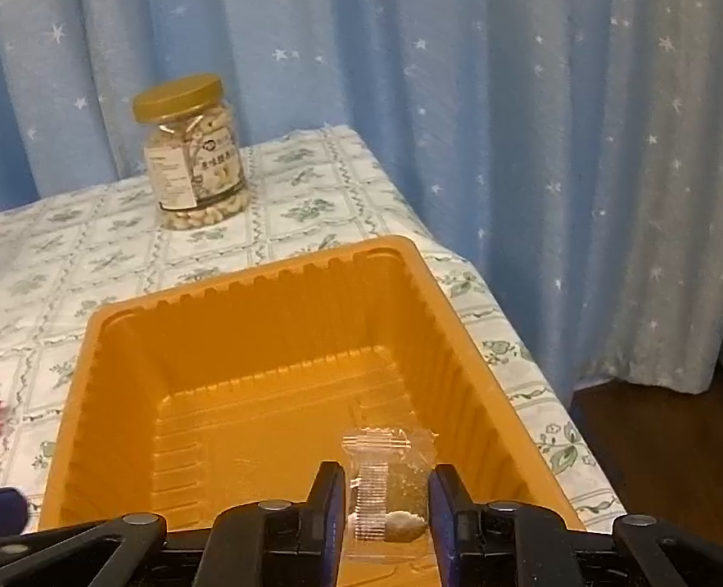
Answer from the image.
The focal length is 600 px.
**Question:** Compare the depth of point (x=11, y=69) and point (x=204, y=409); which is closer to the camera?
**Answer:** point (x=204, y=409)

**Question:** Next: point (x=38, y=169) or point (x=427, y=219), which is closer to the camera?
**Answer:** point (x=38, y=169)

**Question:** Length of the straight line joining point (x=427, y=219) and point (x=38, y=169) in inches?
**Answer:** 24.6

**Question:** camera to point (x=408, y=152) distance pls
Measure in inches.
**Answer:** 38.0

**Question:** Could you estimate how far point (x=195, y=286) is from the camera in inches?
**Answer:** 14.9

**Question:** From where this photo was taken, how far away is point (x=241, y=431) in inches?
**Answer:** 14.0

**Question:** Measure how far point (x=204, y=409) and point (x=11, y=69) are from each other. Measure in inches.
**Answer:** 24.2

